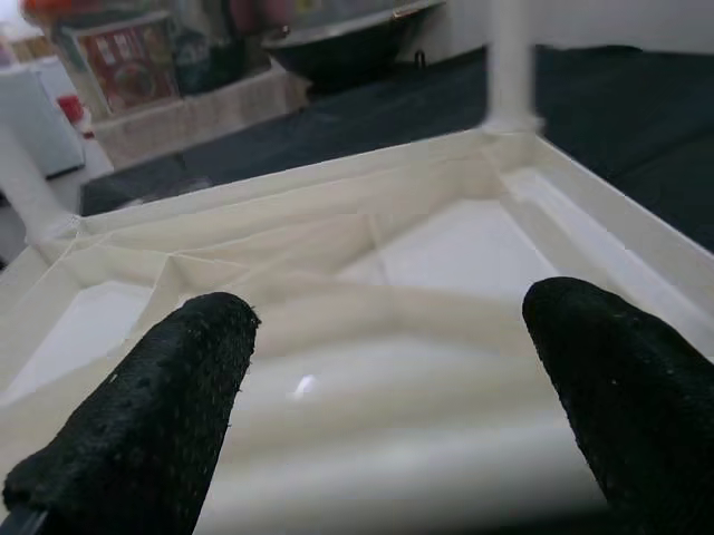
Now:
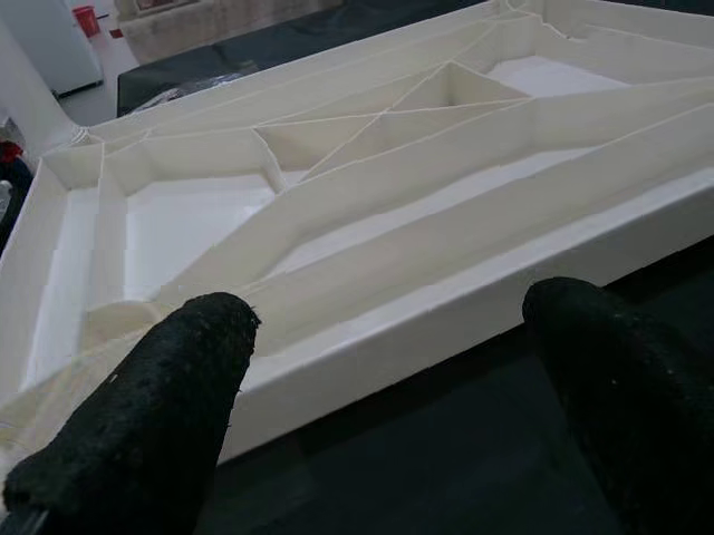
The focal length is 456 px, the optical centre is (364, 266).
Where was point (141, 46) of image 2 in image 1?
[113, 146]
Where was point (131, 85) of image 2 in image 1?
[93, 196]
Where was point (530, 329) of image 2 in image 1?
on the gripper
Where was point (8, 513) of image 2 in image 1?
on the gripper
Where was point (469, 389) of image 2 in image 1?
out of view
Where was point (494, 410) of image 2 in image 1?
out of view
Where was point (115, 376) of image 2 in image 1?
on the gripper
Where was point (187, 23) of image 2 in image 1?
[158, 124]
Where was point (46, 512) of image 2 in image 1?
on the gripper
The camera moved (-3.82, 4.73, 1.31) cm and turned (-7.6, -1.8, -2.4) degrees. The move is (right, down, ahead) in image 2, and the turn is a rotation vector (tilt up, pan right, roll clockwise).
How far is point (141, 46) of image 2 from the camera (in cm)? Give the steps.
Match in image 1: (113, 146)
Lens distortion: small
Corrected for the turn = (113, 146) rotated by (7.6, 1.8, 2.4) degrees = (127, 71)
Shift in y = 71 − 46 = 25 px
Pixels from centre = 71 − 266 = -195 px
Depth = (focal length × move down − pixels from centre × move ahead) ÷ shift = (456 × 4.73 − (-195) × 1.31) ÷ 25 = (2156.88 − (-255.45)) ÷ 25 = 2412.33 ÷ 25 = 96.5 cm
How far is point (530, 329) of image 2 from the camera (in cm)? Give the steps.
Match in image 1: it moves with the camera, so can't triangulate
Estimated depth ≈ 10.0 cm
